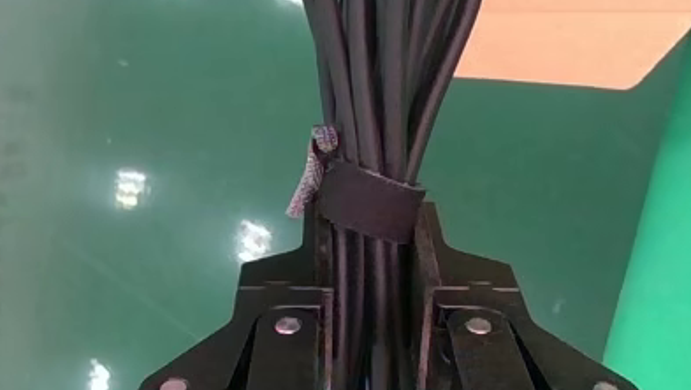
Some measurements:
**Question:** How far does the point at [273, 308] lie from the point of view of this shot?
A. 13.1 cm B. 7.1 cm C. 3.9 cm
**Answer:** A.

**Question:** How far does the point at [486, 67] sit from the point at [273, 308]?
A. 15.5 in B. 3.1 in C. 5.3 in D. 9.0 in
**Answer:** A.

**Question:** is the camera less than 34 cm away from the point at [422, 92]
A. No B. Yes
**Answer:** B.

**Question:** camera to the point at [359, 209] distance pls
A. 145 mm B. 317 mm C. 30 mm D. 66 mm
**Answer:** A.

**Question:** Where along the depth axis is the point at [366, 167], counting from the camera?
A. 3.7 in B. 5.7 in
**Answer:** B.

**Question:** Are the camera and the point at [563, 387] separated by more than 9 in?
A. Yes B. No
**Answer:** B.

